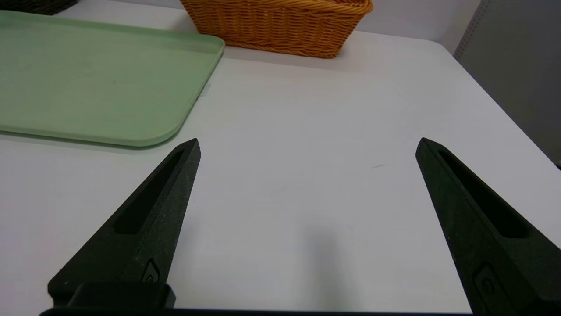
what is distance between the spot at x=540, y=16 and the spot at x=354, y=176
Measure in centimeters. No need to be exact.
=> 58 centimetres.
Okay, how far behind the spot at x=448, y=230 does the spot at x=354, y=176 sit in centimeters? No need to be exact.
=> 17 centimetres.
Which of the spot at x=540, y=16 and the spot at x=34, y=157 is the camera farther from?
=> The spot at x=540, y=16.
